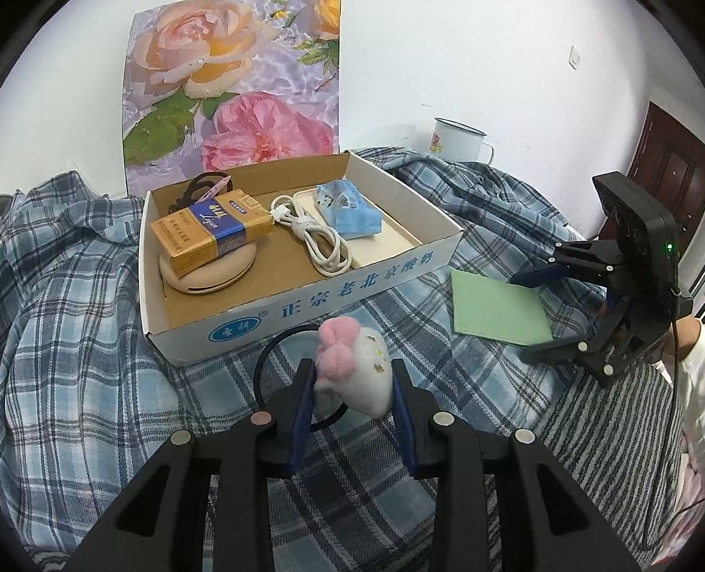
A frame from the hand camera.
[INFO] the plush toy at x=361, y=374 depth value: 0.100 m
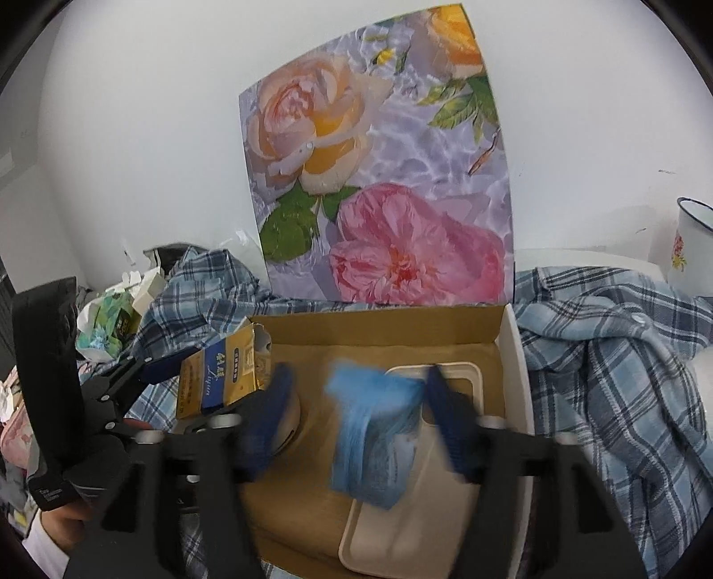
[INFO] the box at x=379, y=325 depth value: 0.217 m
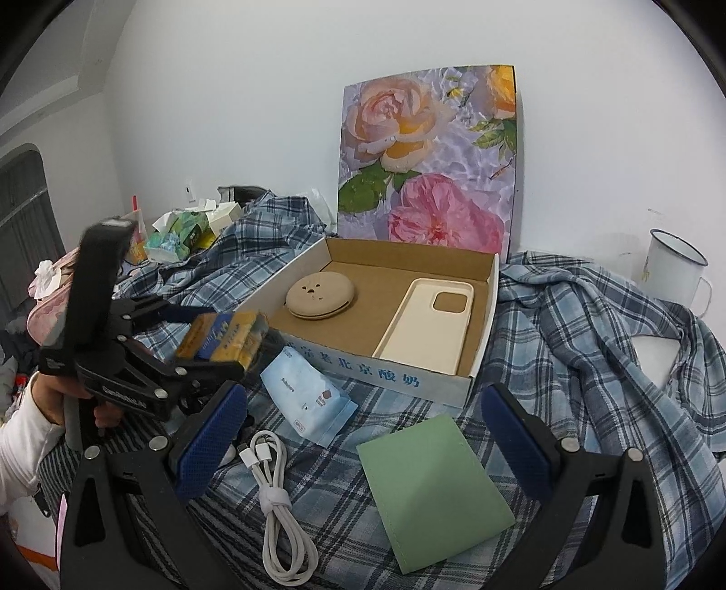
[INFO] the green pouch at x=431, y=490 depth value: 0.135 m
